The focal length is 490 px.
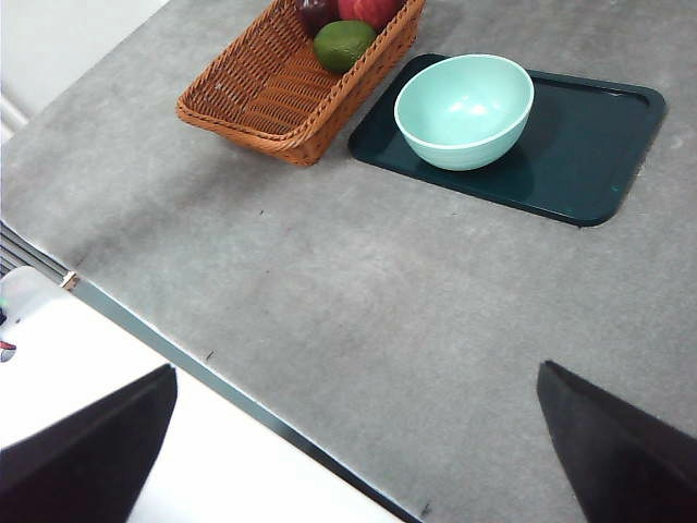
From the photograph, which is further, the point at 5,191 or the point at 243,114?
the point at 5,191

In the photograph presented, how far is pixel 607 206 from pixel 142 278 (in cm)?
43.7

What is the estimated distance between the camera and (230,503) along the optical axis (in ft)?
1.163

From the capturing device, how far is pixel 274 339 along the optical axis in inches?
16.53

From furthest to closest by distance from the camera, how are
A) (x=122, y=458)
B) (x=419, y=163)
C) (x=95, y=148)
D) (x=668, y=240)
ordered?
(x=95, y=148) → (x=419, y=163) → (x=668, y=240) → (x=122, y=458)

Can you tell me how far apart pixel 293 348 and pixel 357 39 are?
1.108ft

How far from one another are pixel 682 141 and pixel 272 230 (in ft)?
1.230

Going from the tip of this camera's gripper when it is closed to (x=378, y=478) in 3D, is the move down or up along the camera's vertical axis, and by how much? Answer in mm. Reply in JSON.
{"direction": "down", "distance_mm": 120}

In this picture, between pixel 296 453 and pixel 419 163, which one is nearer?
pixel 296 453

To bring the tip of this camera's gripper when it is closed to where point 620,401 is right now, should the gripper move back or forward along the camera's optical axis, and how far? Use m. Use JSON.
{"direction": "back", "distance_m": 0.023}

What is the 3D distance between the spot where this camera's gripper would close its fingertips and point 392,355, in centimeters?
26.6

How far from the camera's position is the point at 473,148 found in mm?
402

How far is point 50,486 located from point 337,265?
367 millimetres

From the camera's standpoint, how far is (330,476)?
34.7 cm

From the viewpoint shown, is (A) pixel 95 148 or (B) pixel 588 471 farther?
(A) pixel 95 148

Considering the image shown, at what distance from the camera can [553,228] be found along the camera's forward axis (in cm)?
40.7

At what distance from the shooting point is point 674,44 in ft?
1.579

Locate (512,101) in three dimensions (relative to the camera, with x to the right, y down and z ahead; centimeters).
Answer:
(14.0, -14.3, 44.6)

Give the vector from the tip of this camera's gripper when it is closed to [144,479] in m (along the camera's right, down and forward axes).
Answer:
(-0.048, 0.019, -0.014)

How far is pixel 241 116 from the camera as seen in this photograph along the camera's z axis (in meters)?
0.596

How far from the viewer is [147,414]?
108 millimetres

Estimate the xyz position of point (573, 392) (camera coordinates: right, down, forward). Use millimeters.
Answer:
(45, 28, 104)

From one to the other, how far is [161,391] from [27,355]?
1.535 feet

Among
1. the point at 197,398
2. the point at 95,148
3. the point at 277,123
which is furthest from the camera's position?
the point at 95,148

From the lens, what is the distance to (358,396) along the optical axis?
373 millimetres

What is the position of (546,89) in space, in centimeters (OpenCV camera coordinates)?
(18.8, -16.9, 49.1)

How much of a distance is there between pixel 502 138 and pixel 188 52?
0.533 metres
